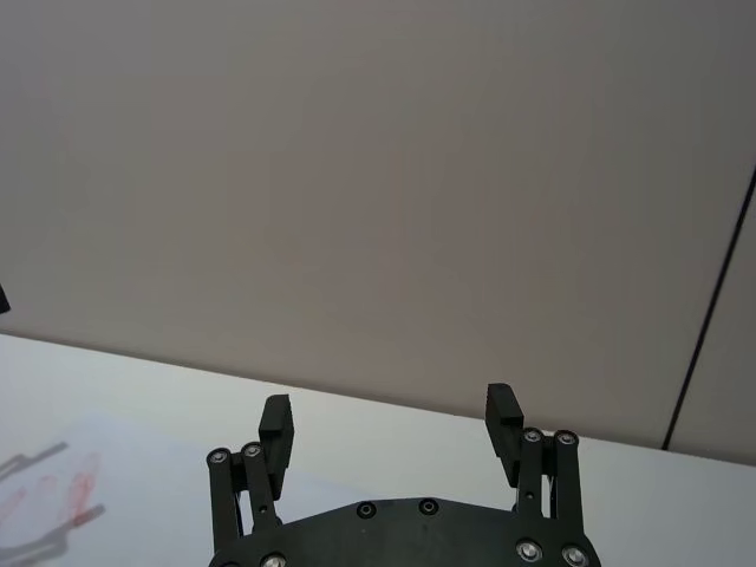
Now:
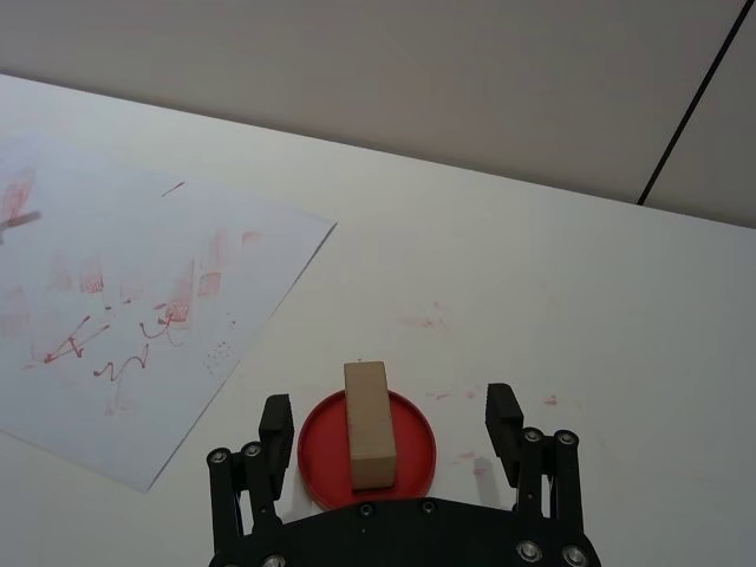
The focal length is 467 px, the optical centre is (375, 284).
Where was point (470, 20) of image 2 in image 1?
[489, 309]
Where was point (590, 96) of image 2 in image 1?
[600, 362]
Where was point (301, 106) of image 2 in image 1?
[340, 370]
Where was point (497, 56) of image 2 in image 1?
[515, 333]
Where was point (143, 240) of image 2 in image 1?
[202, 530]
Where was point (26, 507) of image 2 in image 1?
out of view
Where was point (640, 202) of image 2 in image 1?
[664, 447]
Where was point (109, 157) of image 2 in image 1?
[165, 431]
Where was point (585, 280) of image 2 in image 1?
[637, 548]
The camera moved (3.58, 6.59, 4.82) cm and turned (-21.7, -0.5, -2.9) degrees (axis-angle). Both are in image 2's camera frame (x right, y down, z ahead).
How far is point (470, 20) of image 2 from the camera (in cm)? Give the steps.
Same point in image 1: (489, 309)
Lens distortion: small
With the camera's turn undone = (489, 309) rotated by (21.7, 0.5, 2.9) degrees = (503, 133)
Shift in y = 133 − 20 = 113 px
Pixels from centre = 133 − 284 = -151 px
Depth = (focal length × move down − pixels from centre × move ahead) ÷ shift = (467 × 6.59 − (-151) × 4.82) ÷ 113 = (3077.53 − (-727.82)) ÷ 113 = 3805.35 ÷ 113 = 33.7 cm
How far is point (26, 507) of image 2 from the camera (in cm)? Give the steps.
Same point in image 1: out of view, so can't triangulate
Estimated depth ≈ 20.2 cm
